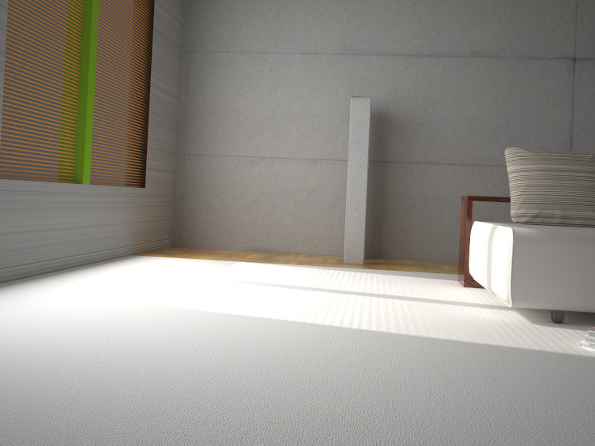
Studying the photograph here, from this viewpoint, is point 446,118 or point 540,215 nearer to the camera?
point 540,215

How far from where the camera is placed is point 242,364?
2643 mm

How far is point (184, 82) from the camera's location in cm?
814

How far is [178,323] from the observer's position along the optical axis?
3402 millimetres

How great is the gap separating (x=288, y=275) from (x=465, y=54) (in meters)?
3.64

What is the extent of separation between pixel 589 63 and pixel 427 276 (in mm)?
3365

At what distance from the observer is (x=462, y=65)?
778 centimetres

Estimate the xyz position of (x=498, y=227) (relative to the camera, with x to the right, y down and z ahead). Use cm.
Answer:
(124, 3, 434)

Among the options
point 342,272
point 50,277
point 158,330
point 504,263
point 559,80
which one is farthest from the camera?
point 559,80

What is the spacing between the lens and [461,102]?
7.79m

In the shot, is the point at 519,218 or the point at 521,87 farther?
the point at 521,87

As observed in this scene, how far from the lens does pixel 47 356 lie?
8.57ft

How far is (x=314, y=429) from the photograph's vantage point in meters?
1.95

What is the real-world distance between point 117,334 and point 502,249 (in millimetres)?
2225

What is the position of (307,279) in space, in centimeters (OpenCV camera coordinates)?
(8, 44, 553)

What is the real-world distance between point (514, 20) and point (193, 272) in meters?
4.69

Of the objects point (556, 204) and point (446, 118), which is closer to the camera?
point (556, 204)

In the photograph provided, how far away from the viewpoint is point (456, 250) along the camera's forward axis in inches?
309

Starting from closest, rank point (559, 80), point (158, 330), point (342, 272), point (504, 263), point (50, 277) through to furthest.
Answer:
point (158, 330)
point (504, 263)
point (50, 277)
point (342, 272)
point (559, 80)

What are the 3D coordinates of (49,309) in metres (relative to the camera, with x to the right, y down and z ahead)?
(-1.28, 0.44, 3.62)

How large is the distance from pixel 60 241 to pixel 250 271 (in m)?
1.56

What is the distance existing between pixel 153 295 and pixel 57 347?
150cm

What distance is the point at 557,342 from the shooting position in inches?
134
